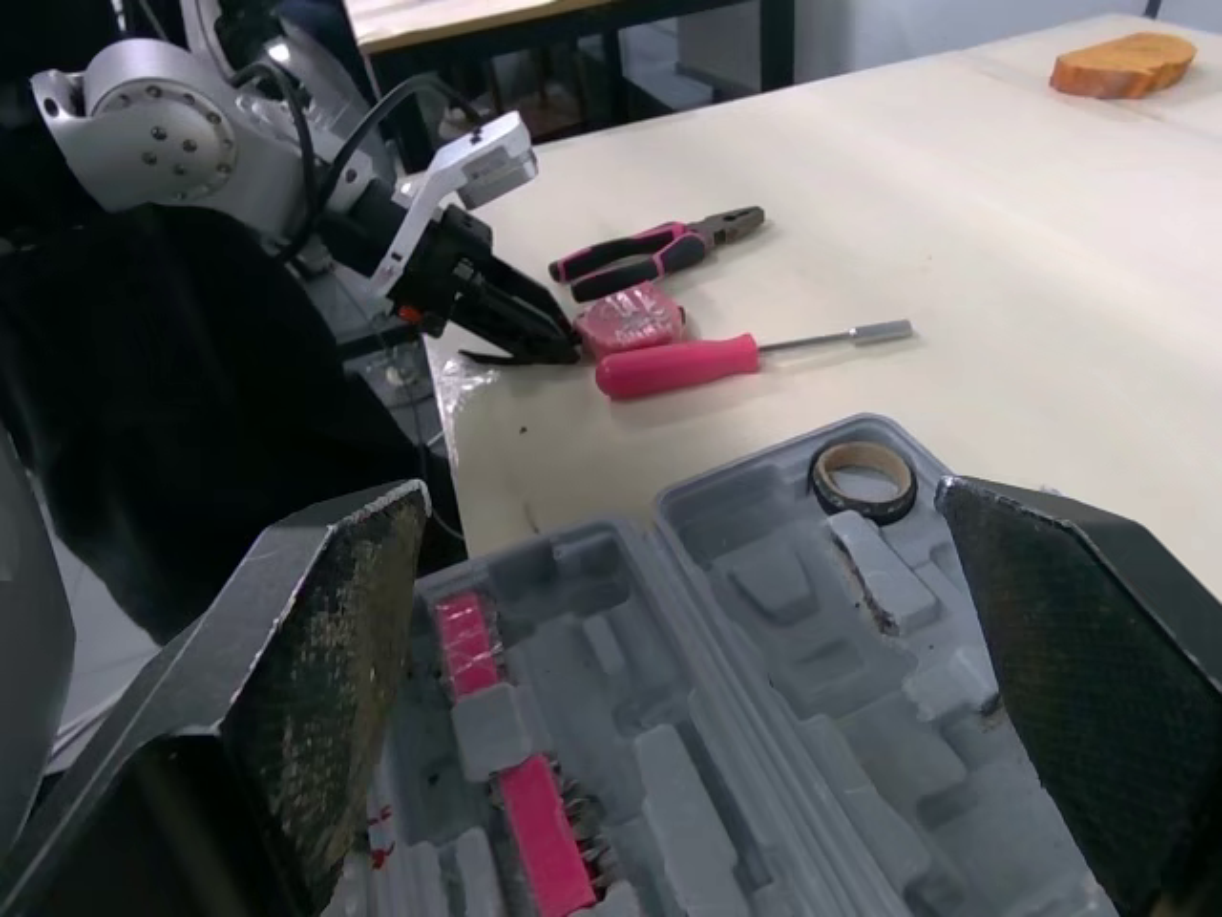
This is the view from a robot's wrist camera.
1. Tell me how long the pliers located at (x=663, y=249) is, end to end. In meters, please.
0.147
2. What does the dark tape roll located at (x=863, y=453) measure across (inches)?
1.7
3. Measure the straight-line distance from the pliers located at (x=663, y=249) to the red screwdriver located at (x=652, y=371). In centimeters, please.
13.7
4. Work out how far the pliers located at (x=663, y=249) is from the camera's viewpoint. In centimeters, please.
49.3
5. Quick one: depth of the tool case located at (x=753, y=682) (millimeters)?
247
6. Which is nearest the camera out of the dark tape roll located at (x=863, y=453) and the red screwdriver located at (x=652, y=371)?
dark tape roll
